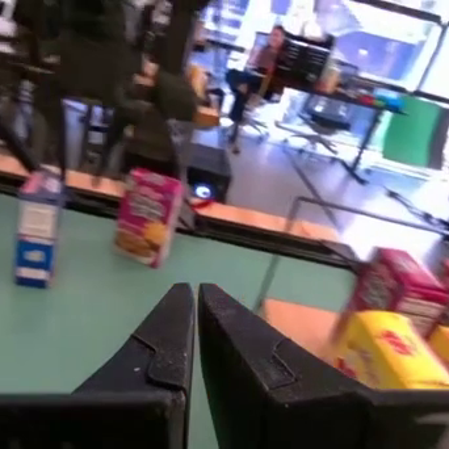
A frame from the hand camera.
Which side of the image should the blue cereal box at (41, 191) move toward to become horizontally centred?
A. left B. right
B
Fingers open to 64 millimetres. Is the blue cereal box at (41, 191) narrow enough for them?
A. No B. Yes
B
